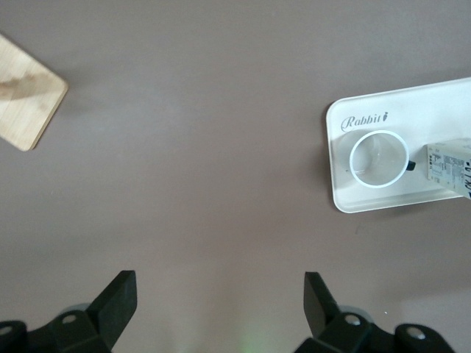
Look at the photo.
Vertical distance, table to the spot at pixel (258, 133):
0 cm
